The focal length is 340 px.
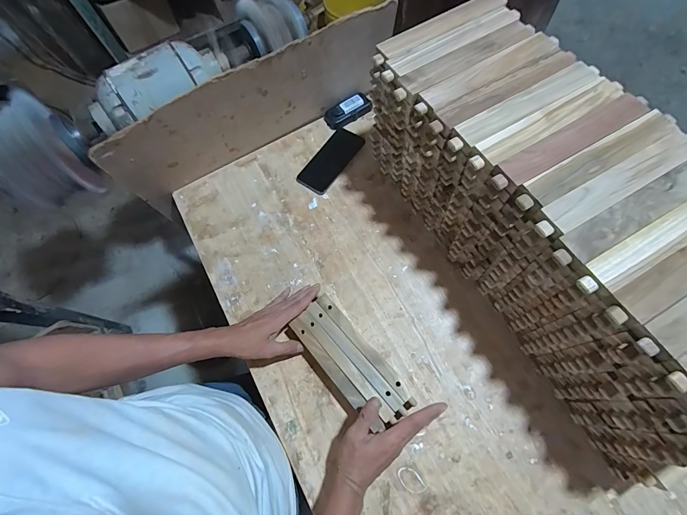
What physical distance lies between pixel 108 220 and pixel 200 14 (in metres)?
1.087

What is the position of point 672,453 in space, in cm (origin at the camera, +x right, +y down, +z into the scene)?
(36.0, 21.4, 37.1)

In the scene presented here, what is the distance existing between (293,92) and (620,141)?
21.04 inches

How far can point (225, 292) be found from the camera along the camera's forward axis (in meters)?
0.642

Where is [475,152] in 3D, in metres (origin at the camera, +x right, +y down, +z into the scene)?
(0.170, -0.134, 0.437)

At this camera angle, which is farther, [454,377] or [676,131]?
[454,377]

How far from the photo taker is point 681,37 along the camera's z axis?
169.2cm

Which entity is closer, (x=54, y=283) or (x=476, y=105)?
(x=476, y=105)

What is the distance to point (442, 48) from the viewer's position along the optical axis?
1.644 feet

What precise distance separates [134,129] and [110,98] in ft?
1.037

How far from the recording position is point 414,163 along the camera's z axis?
57.6 cm

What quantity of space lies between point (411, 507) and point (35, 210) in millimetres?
2110

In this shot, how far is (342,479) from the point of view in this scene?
455 mm

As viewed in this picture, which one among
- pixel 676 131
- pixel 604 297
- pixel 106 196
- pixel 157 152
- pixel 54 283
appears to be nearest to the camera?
pixel 604 297

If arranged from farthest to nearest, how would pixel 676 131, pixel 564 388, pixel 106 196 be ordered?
pixel 106 196
pixel 564 388
pixel 676 131

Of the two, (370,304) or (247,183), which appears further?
(247,183)

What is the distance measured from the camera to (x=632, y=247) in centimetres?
37.1

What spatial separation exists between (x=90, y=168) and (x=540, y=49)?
0.957 meters

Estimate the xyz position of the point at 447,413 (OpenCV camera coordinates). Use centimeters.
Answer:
(16.5, 24.7, 53.8)

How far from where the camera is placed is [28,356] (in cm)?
36.2

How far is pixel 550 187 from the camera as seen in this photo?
0.405 m

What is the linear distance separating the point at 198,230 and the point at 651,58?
2.294m

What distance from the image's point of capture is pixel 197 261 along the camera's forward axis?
1.569 m
